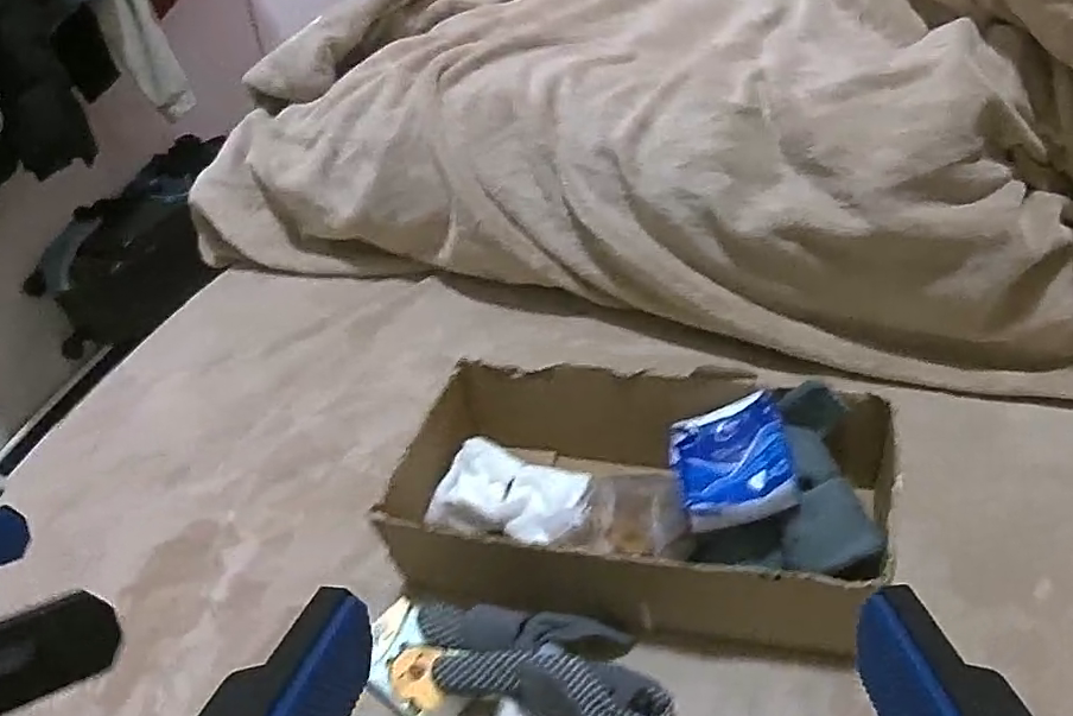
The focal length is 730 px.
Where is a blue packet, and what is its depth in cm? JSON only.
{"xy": [732, 466], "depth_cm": 35.1}
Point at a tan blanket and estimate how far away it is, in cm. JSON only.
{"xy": [951, 150], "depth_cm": 39.8}
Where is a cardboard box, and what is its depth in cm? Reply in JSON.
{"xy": [575, 417], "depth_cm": 43.3}
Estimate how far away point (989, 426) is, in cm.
43.6
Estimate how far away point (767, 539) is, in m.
0.348
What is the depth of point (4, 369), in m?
1.300
